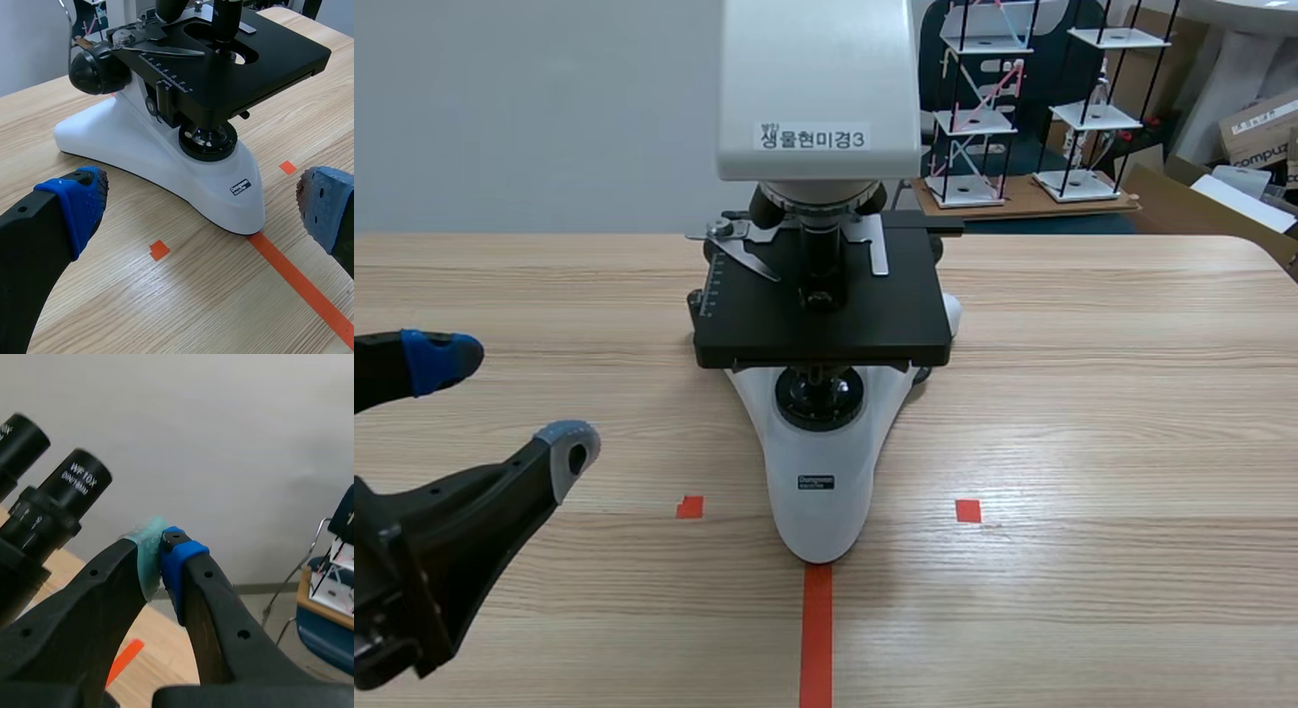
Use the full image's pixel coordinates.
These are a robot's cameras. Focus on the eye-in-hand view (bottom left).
Prompt: how much deeper in the frame is the eyepiece at <75, 486> than pixel <115, 631>
[cm]
Response: Around 6.5 centimetres

Prompt: Compared to pixel <236, 365>, how much farther from the lens is pixel <273, 456> (cm)?
Response: Around 20.3 centimetres

Prompt: I want to know how far pixel <333, 648> is from the camera. [cm]
Response: Around 87.6 centimetres

Prompt: How far back from the lens is pixel <259, 565> (cm)?
Response: Around 144.1 centimetres

